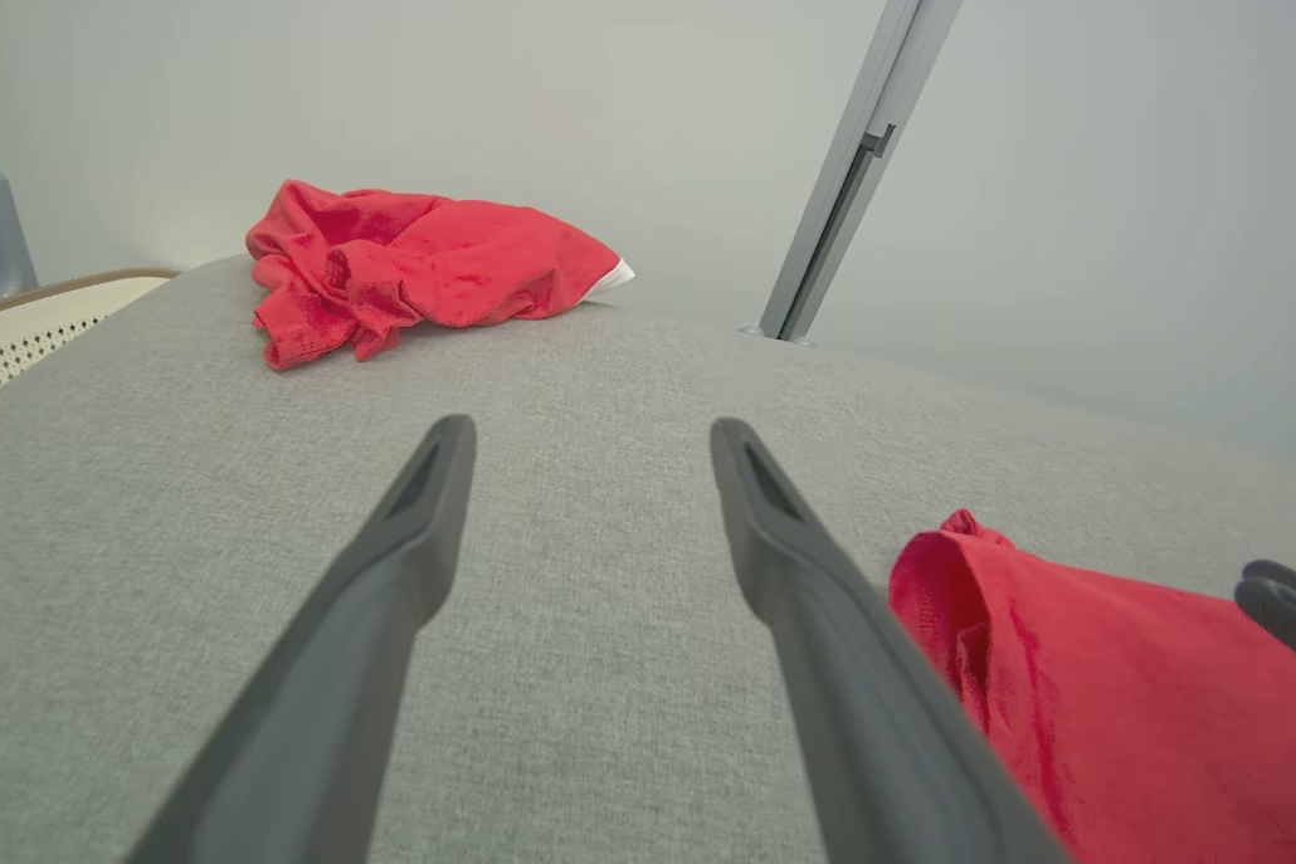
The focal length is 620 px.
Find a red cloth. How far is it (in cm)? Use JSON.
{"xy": [380, 262], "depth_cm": 33.9}
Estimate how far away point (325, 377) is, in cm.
32.2
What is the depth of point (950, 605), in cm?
22.8
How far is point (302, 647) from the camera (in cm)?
6.3
